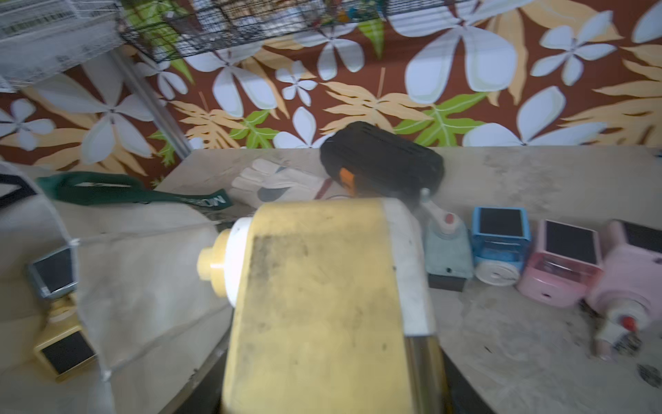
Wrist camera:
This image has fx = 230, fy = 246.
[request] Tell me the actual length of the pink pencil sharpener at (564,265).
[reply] I'd say 9.1 centimetres.
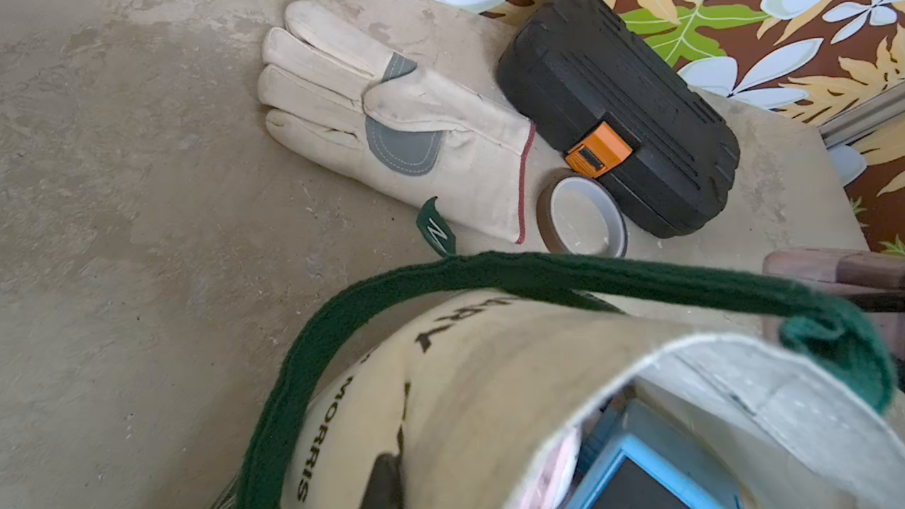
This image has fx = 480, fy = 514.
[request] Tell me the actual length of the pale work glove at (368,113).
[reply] I'd say 24.2 centimetres.
